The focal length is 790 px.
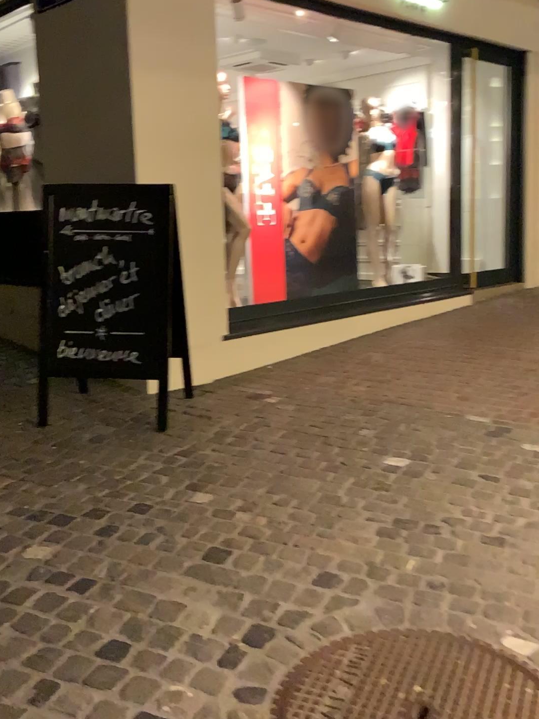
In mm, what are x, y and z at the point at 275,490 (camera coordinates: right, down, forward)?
(25, 528, 3252)

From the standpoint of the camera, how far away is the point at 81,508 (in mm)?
3094

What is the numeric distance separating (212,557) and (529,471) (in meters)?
1.47

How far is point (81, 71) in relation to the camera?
464 cm

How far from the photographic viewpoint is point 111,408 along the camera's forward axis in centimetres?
431

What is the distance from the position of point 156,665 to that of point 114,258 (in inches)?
89.6

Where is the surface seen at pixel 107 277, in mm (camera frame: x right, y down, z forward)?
(-819, -415, 3976)

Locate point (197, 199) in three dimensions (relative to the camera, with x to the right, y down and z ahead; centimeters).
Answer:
(-44, -97, 475)

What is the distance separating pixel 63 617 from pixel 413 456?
1.76m

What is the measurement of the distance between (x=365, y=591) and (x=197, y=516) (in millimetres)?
777

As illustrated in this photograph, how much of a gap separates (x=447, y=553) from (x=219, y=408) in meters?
1.90

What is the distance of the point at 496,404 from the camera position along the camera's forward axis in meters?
4.30

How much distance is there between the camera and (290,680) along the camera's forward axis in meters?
2.11

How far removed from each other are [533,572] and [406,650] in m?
0.62

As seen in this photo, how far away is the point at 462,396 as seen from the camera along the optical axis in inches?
175

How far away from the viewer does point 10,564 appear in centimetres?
269

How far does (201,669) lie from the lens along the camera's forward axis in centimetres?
216

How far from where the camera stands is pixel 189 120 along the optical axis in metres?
4.65
